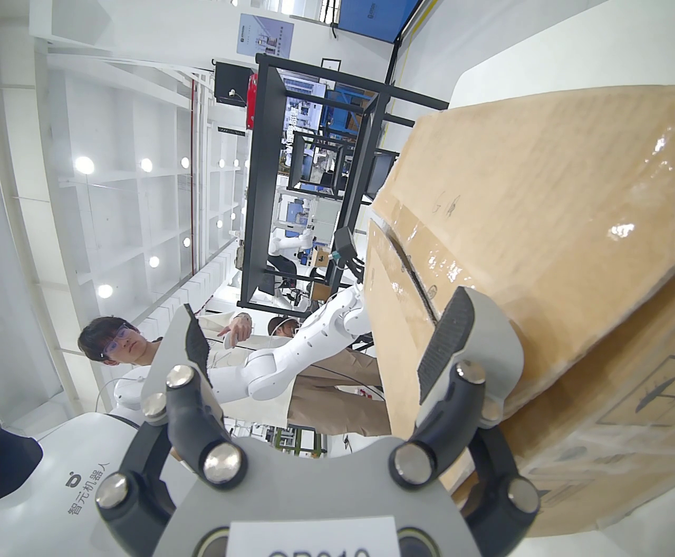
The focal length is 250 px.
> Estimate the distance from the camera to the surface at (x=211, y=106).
4.91 m
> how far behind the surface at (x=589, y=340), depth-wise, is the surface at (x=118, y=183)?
4.12 m
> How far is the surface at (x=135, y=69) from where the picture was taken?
3.86 m
